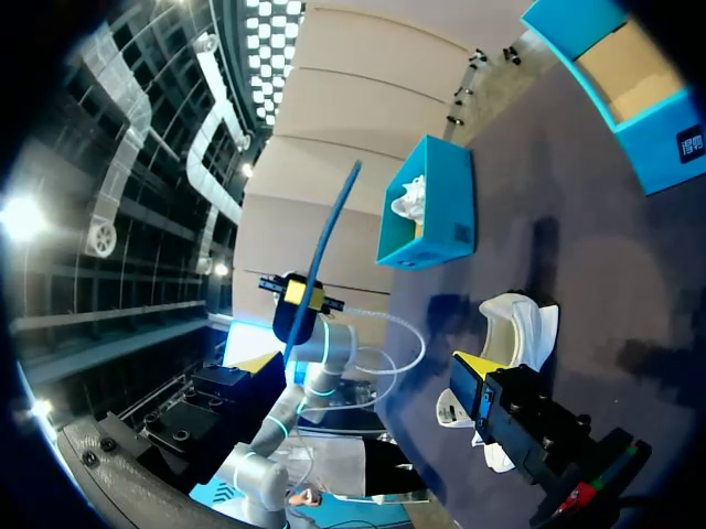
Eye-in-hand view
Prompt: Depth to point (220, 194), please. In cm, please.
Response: 464.7cm.

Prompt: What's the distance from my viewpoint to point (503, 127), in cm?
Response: 40.4cm.

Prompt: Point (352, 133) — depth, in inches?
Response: 81.1in.

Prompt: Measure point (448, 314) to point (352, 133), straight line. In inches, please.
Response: 84.6in.

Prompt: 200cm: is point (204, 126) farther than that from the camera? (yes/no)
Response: Yes.

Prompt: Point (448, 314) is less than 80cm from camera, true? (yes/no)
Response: Yes.

